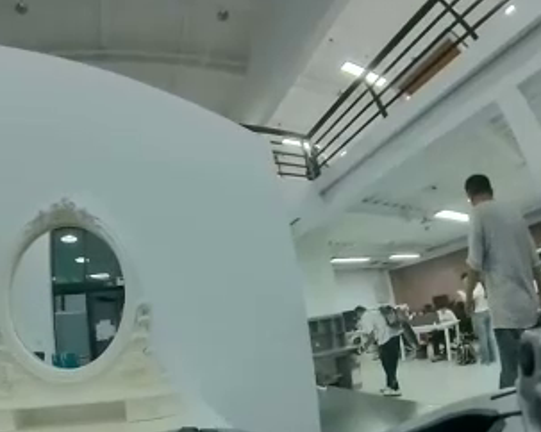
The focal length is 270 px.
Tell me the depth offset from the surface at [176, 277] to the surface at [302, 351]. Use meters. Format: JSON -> {"estimate_m": 0.146}
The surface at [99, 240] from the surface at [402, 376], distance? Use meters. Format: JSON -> {"estimate_m": 4.573}
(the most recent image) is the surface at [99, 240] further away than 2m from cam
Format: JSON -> {"estimate": false}
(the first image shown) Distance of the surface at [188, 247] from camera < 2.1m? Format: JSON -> {"estimate": true}
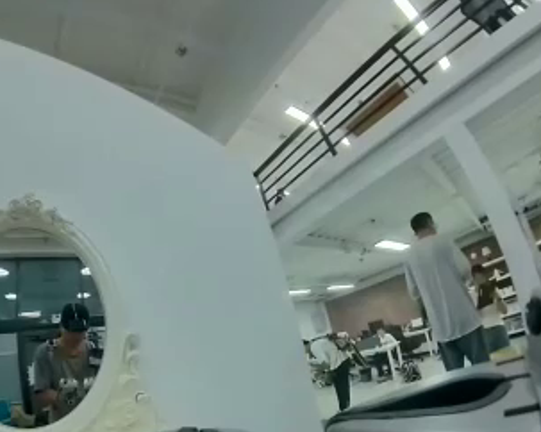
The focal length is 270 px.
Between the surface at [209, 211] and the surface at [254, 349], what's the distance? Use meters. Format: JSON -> {"estimate_m": 0.557}
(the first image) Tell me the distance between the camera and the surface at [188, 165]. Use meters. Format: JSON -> {"estimate_m": 1.230}
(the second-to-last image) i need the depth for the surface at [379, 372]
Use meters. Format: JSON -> {"estimate_m": 4.279}
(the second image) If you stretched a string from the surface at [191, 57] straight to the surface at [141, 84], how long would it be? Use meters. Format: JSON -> {"estimate_m": 0.914}
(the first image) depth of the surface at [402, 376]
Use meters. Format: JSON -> {"estimate_m": 3.712}
